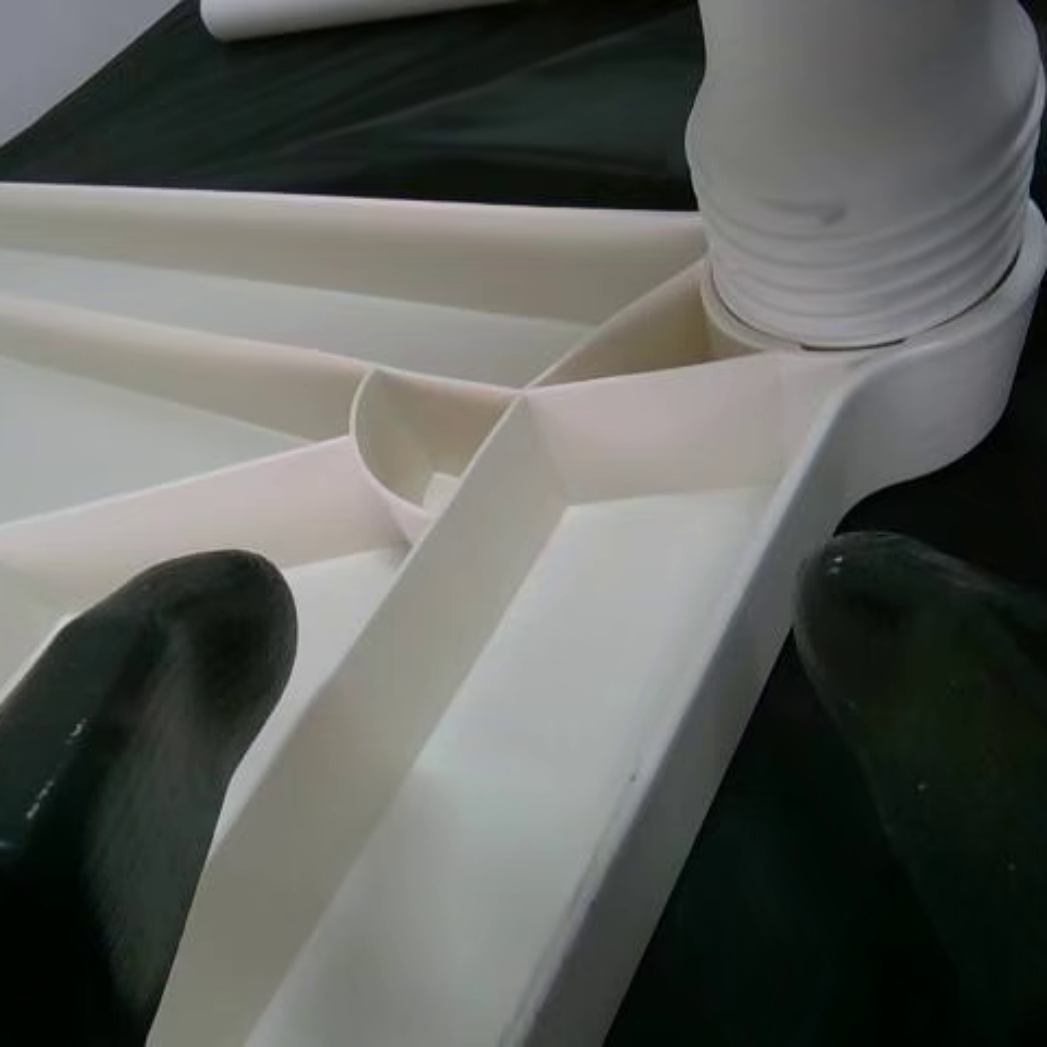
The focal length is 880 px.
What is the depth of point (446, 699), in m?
0.160
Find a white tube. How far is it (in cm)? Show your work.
Position in the image: (862, 131)
Endpoints: (692, 173), (1028, 173)
Apparent size = 1028 − 692 = 336 px
True size ≈ 5.0 cm
Distance = focal length × true size ÷ apparent size = 880 × 5.0 ÷ 336 = 13.1 cm
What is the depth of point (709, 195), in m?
0.146
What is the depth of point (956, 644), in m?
0.075
